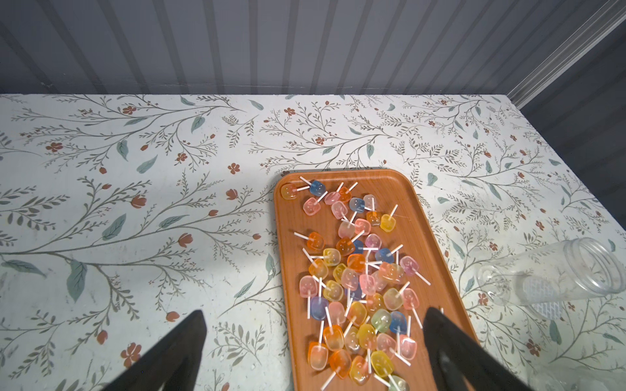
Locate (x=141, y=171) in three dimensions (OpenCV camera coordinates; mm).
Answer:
(-218, -28, 279)

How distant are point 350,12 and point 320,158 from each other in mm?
207

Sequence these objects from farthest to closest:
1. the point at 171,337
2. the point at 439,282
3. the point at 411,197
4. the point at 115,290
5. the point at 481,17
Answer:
the point at 481,17
the point at 411,197
the point at 439,282
the point at 115,290
the point at 171,337

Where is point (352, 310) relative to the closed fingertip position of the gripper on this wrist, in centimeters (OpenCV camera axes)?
(4.5, 7.3, 15.6)

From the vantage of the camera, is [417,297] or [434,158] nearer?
[417,297]

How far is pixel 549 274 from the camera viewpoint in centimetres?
23.9

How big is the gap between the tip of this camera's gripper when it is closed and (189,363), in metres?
0.05

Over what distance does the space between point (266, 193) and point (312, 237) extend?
8.5 cm

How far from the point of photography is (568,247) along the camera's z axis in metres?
0.23

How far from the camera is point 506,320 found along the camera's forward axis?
294 mm

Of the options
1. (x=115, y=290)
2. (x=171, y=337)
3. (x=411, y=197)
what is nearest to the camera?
(x=171, y=337)

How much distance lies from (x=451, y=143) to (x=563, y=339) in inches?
12.60

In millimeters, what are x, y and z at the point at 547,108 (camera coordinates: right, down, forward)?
(595, -206, 555)

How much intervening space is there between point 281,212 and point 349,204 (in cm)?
9.8

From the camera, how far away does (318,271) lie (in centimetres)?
26.2

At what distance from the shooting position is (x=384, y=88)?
0.47 m

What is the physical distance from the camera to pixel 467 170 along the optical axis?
41.2 centimetres

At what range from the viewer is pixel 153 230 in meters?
0.25

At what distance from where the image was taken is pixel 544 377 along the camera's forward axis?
269 mm

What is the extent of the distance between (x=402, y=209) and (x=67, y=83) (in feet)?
1.68

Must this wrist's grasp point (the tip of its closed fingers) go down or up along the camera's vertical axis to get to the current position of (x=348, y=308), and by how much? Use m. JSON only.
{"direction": "down", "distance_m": 0.068}

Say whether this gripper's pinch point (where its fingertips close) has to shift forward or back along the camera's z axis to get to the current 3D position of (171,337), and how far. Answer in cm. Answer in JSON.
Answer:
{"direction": "back", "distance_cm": 1.9}

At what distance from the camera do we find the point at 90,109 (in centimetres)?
30.2

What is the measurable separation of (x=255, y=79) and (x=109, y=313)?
35.1cm

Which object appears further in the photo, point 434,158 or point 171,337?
point 434,158

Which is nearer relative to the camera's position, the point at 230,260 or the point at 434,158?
the point at 230,260

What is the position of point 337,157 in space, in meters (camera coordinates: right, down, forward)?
(0.040, -0.057, 0.359)
